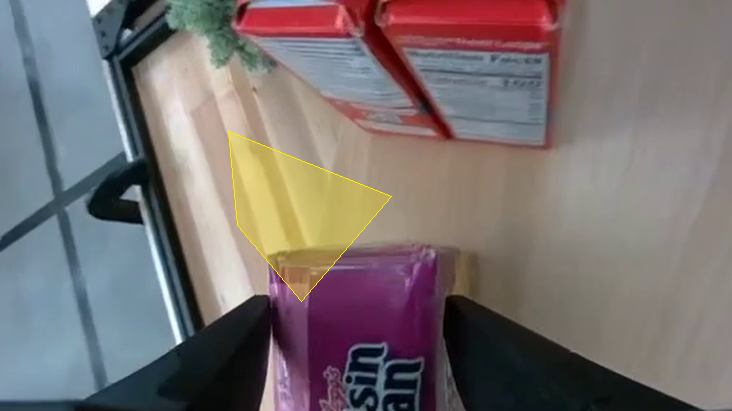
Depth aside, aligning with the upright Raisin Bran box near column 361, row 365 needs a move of 0.2 cm left and 0.1 cm down.
